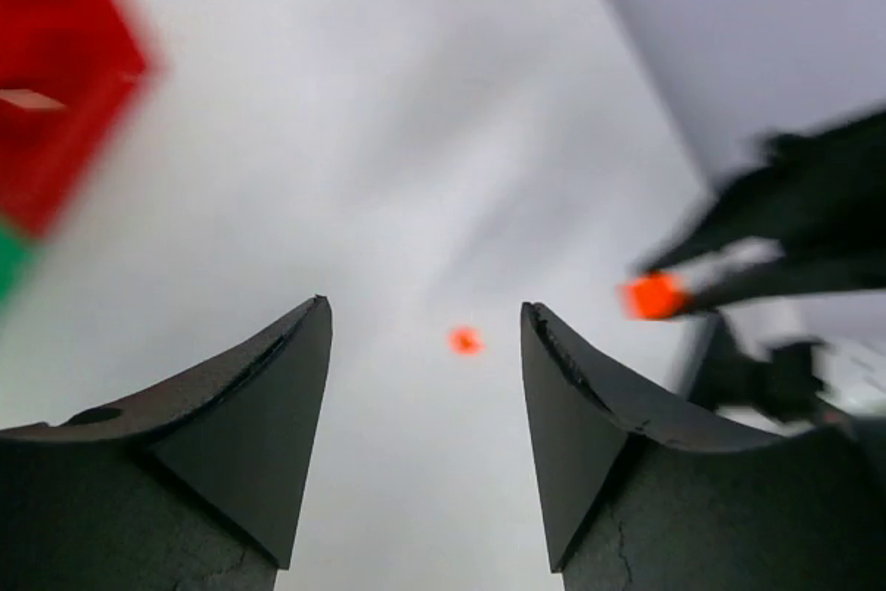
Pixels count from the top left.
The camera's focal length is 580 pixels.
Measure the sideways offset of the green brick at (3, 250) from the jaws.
Best guess: 7.5 in left.

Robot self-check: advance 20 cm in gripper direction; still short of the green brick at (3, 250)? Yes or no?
no

